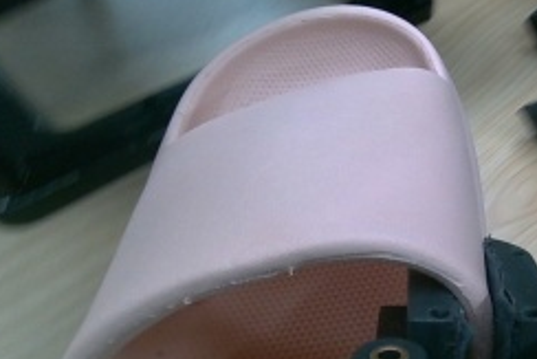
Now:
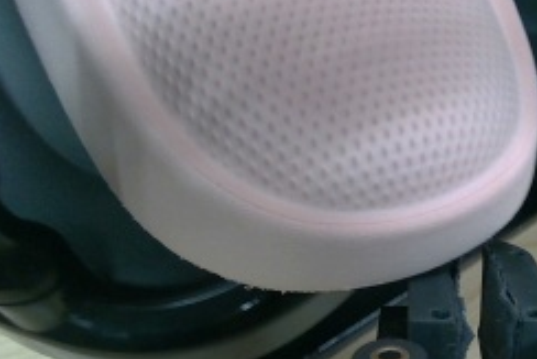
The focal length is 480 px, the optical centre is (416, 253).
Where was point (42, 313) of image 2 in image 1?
out of view
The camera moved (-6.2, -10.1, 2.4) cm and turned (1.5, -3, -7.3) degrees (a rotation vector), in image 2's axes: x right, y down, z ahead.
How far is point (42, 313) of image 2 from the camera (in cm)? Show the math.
In image 1: out of view, so can't triangulate
Estimated depth ≈ 9.0 cm
